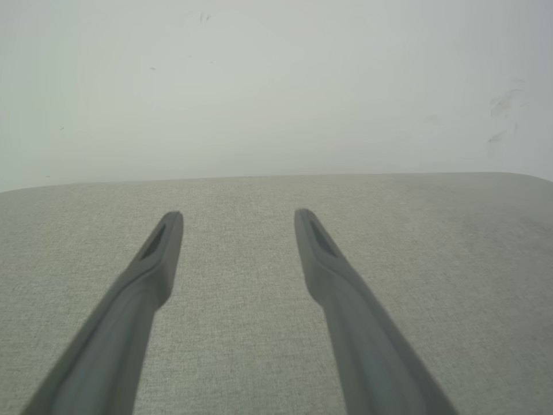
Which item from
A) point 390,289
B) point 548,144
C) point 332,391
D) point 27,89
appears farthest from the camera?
point 548,144

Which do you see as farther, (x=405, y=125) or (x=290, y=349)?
(x=405, y=125)

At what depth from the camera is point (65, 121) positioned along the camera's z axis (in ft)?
1.800

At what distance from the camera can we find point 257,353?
21.5cm

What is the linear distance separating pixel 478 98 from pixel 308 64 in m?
0.439

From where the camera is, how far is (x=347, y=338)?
0.066 m

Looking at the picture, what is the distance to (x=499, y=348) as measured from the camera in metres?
0.239

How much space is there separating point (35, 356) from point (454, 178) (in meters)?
0.625

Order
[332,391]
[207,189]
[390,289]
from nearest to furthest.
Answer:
1. [332,391]
2. [390,289]
3. [207,189]

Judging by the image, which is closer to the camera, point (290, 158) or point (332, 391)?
point (332, 391)

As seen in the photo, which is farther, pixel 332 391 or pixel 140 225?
pixel 140 225

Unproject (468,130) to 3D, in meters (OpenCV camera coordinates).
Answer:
(0.484, -0.196, 0.743)

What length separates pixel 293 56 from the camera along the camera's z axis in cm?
56.9

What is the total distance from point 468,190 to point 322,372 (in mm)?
417

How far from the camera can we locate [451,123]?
0.723 metres

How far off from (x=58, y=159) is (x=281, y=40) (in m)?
0.552

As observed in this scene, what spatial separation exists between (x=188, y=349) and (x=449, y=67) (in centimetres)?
75.8

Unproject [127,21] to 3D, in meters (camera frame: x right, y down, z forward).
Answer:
(-0.274, -0.345, 0.480)

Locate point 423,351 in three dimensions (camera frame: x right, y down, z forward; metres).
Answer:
(0.114, 0.112, 0.230)

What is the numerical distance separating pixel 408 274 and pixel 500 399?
11.4 cm

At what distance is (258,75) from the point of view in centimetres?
57.3

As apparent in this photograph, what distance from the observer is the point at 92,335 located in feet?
0.194

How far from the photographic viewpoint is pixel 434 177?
0.533 m
